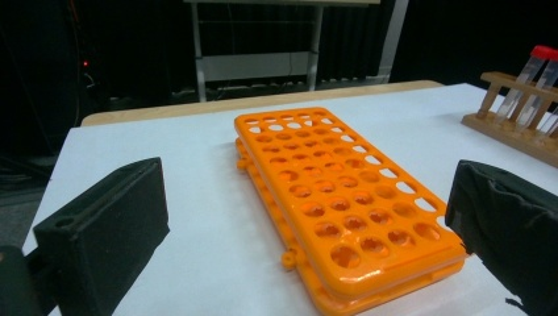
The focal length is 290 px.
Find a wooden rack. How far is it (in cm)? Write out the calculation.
Position in the image: (529, 141)
Edge pixels: (509, 143), (534, 87)
Apparent size = √((534 - 509)² + (143 - 87)²) = 61 px
Actual size ≈ 8.2 cm
Distance = focal length × actual size / apparent size = 290 × 8.2 / 61 = 39.0 cm
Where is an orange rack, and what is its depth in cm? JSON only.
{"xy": [355, 213], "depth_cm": 21.3}
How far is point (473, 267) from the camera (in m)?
0.234
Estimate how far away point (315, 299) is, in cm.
18.9
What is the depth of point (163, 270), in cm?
22.0
